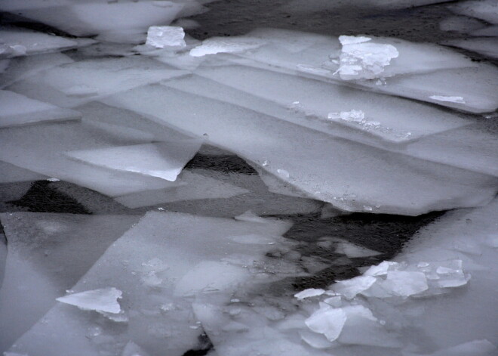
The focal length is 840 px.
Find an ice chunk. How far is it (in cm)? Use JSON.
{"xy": [316, 151], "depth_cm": 376.2}
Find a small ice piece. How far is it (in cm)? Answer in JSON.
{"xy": [142, 157], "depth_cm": 370.0}
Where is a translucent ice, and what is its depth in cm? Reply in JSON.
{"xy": [95, 300], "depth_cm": 298.4}
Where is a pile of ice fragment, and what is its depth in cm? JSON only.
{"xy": [364, 57], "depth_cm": 447.5}
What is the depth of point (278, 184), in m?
3.565
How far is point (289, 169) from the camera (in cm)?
364.7
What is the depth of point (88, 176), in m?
3.602
